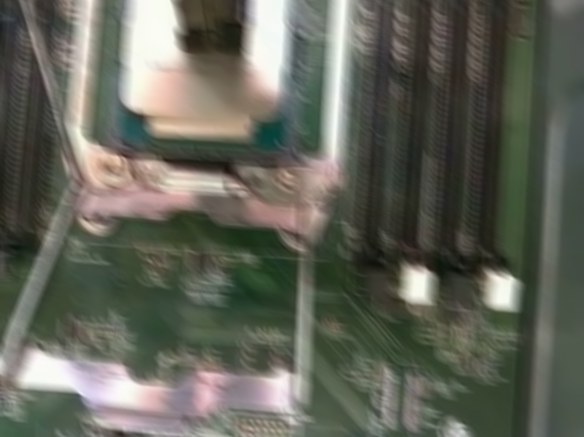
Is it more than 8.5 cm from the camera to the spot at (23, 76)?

yes

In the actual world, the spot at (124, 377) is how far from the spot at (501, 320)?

approx. 10.3 cm

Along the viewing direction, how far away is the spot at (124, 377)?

approx. 15.6 cm

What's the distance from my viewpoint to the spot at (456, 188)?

approx. 16.5 cm

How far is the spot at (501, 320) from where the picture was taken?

approx. 16.4 cm

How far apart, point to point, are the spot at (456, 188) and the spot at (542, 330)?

approx. 4.3 cm

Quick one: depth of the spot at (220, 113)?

approx. 15.8 cm

